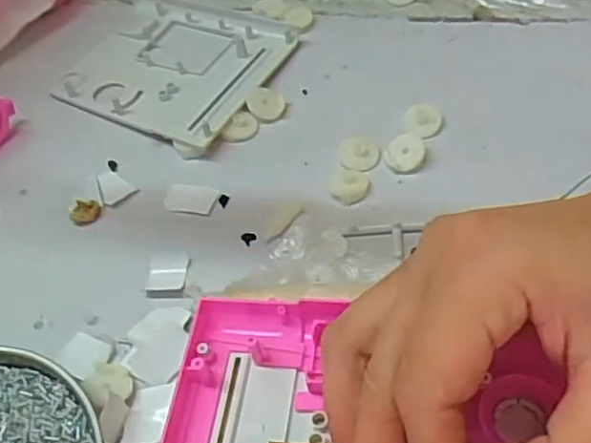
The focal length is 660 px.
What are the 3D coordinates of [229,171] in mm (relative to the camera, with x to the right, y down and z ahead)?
(-39, -29, 394)

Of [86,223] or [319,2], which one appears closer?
[86,223]

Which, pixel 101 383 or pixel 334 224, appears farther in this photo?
pixel 334 224

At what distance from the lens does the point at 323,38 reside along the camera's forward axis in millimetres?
461

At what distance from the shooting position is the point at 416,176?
0.374 meters

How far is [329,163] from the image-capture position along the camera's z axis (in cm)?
38.4

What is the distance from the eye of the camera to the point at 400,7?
475 millimetres

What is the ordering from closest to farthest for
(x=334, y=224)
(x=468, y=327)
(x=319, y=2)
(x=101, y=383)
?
(x=468, y=327), (x=101, y=383), (x=334, y=224), (x=319, y=2)

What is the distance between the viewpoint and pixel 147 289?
0.343m

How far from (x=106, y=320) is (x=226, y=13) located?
0.814 feet

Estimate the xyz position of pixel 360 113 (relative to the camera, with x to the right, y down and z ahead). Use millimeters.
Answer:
(40, -66, 408)

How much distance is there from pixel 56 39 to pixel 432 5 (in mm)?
277

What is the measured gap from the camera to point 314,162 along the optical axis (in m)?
0.389

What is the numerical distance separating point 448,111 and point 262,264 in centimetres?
15.2

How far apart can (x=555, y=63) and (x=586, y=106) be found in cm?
4.2

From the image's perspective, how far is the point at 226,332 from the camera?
0.933 feet

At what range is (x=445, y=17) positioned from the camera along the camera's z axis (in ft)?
1.507

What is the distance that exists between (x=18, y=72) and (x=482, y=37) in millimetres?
323

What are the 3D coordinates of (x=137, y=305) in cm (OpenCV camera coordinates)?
(-8.0, 4.3, 34.0)

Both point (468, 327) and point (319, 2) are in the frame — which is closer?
point (468, 327)

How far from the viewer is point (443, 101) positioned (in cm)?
39.9

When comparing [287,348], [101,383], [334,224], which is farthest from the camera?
[334,224]

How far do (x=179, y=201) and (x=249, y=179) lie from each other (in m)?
0.043
